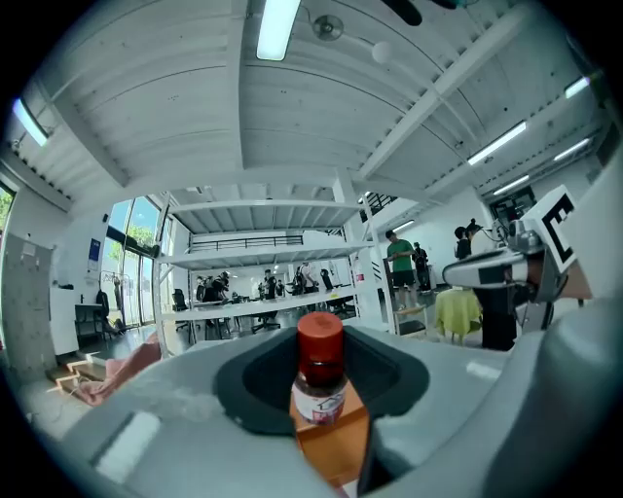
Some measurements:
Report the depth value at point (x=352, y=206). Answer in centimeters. 142.5 cm
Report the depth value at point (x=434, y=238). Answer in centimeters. 362.6 cm
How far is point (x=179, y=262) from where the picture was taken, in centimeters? 88.2 cm
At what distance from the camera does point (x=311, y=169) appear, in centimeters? 197.3 cm
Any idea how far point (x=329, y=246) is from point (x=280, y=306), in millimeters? 619 mm
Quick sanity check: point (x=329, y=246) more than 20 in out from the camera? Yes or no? yes
